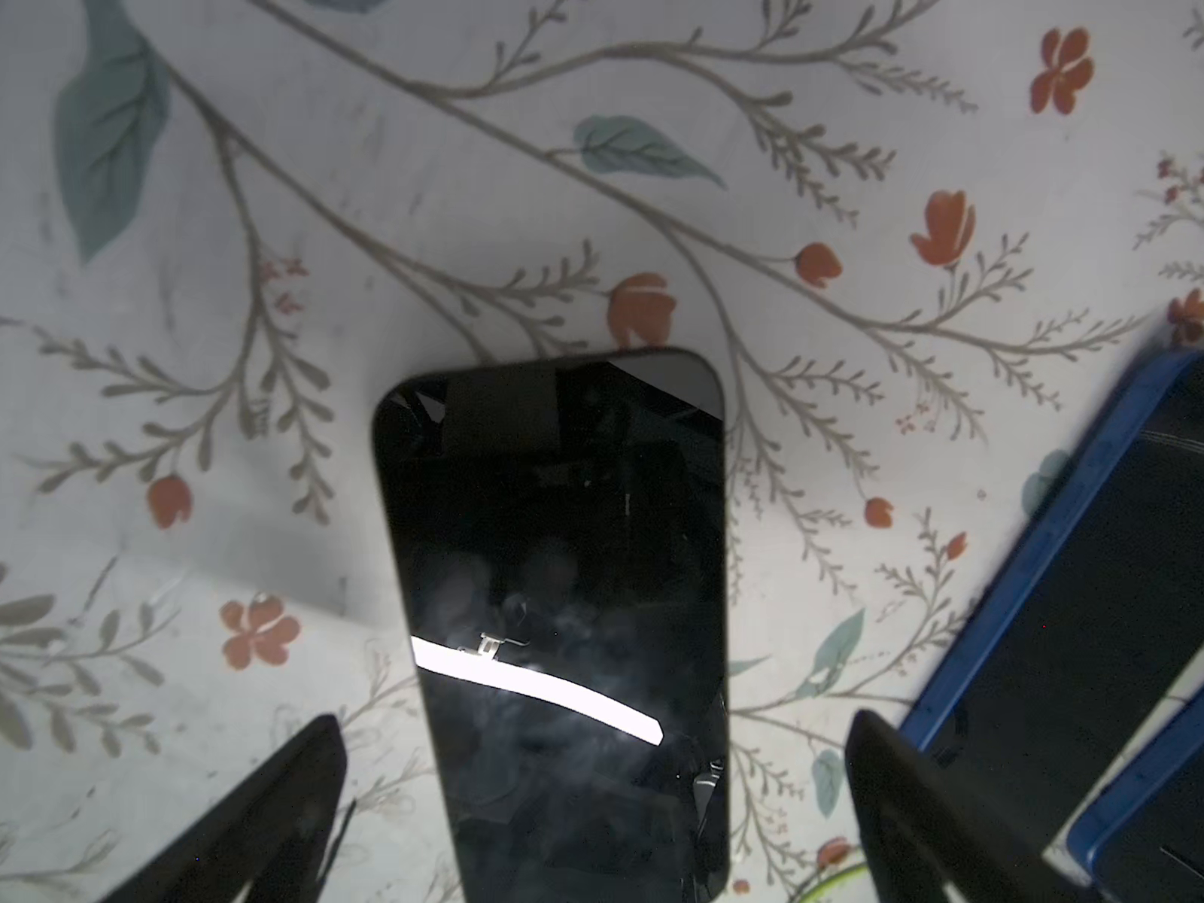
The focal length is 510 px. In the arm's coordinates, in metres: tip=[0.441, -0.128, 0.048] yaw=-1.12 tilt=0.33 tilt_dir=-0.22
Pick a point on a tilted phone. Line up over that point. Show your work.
Tilted phone: pixel (556, 587)
Going straight down, the gripper lands at: (569, 659)
Offset right in the image ≈ -0.002 m
Offset up in the image ≈ 0.018 m
Image right, in the arm's axes = (cos(yaw), sin(yaw)) = (cos(-1.12), sin(-1.12)) = (0.436, -0.900)
Image up, in the arm's axes = (-sin(yaw), cos(yaw)) = (0.900, 0.436)
Move = offset right × image right + offset up × image up = -0.002 × (0.436, -0.900) + 0.018 × (0.900, 0.436) = (0.015, 0.010) m
New position = tip + move = (0.441, -0.128) + (0.015, 0.010) = (0.456, -0.118) m
Distance to move = √(0.015² + 0.010²) = 0.018 m
Lined up to begin with (within 0.02 m)? 0.018 < 0.02, so yes
